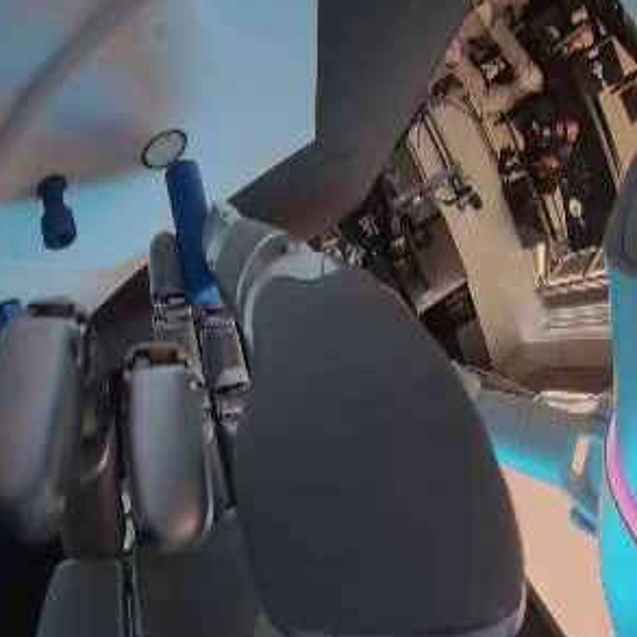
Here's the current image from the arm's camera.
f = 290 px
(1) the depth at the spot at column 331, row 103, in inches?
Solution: 7.0
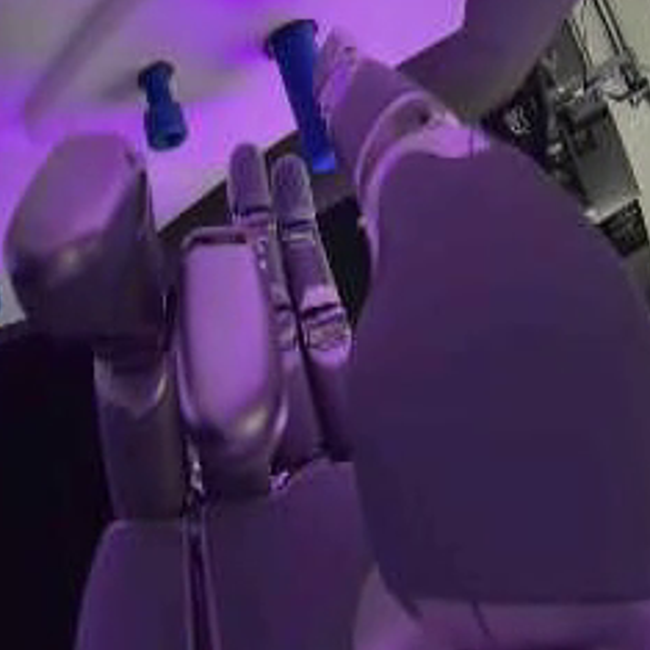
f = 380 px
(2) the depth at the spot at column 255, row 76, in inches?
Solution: 5.4
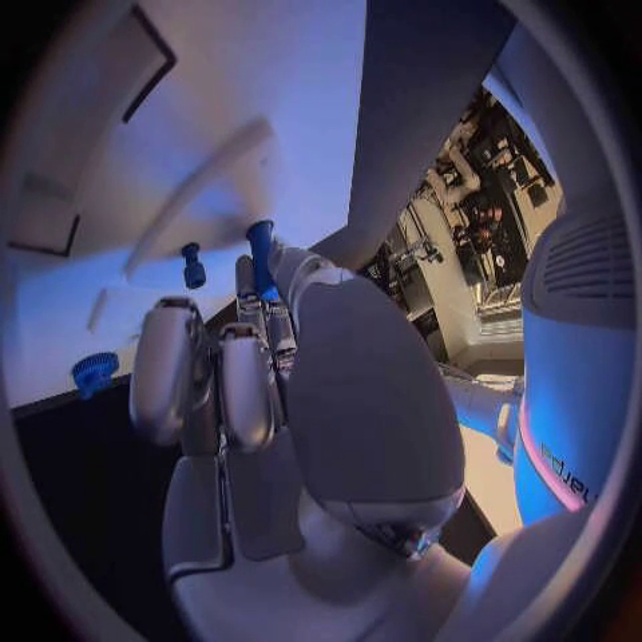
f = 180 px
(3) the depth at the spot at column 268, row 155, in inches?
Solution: 3.0
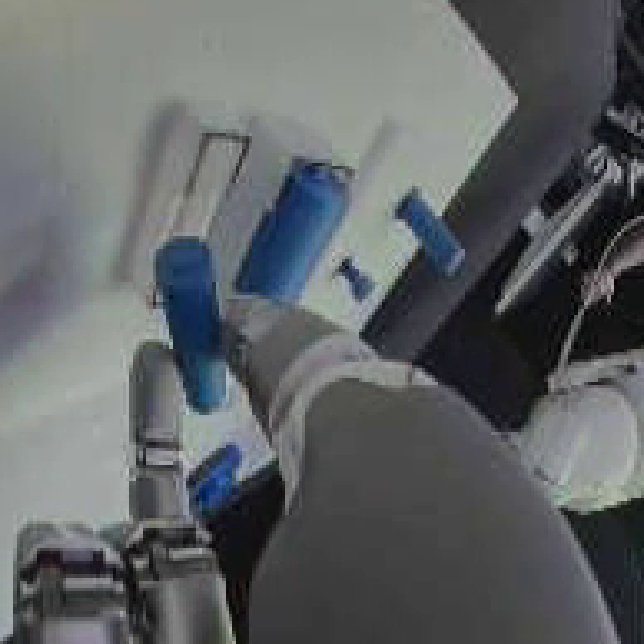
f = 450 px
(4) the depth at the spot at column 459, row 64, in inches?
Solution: 8.9
